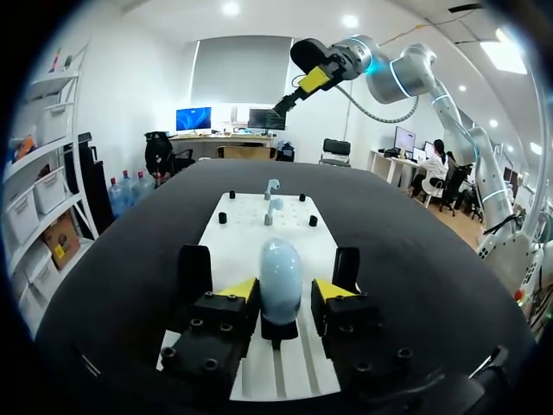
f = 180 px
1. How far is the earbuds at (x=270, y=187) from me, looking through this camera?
29.4 cm
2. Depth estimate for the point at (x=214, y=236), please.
20.3 cm
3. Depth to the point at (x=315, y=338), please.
10.4 cm
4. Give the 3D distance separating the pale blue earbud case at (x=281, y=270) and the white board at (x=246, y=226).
14.4 cm
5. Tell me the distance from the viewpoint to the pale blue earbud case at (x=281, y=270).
9.4 cm
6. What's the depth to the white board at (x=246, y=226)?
23.0 cm
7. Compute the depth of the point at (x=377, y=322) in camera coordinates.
6.3 cm
